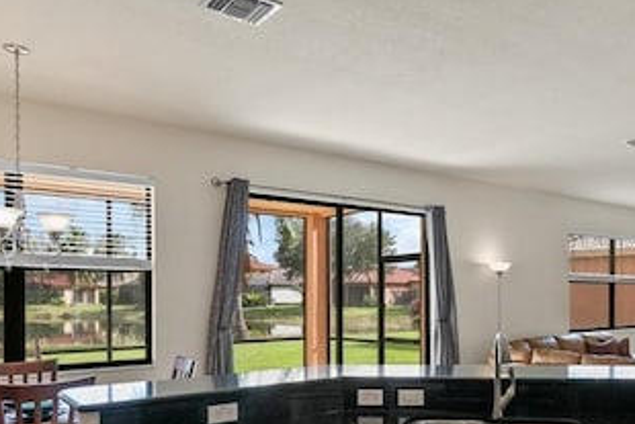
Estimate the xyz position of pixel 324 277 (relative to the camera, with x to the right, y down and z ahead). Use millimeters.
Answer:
(107, 719, 6467)

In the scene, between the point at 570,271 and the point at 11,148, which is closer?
the point at 11,148

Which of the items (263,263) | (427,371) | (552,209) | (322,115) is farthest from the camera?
(552,209)

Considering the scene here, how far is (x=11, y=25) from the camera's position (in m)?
3.55

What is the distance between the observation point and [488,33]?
3.14 metres

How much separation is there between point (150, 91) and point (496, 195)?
4416 mm

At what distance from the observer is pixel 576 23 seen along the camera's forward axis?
2926 millimetres

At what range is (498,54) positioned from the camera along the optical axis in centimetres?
338

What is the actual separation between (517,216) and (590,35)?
15.2ft

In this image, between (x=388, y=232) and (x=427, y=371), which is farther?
(x=388, y=232)

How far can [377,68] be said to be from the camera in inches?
147

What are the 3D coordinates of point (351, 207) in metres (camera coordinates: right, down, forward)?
(0.38, -0.03, 6.29)

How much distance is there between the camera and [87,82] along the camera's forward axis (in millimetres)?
4368

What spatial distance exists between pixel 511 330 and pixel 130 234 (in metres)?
4.61

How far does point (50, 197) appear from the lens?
495 cm

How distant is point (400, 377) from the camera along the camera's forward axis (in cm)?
261

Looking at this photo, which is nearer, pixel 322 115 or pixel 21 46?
pixel 21 46

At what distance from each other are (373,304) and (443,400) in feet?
13.0

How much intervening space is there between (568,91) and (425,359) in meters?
3.70

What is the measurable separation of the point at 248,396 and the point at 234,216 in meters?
3.00

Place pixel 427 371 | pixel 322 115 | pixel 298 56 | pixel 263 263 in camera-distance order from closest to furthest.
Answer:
pixel 427 371 < pixel 298 56 < pixel 322 115 < pixel 263 263

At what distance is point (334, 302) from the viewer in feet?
20.5

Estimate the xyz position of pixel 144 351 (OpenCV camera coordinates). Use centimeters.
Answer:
(-134, 115, 506)
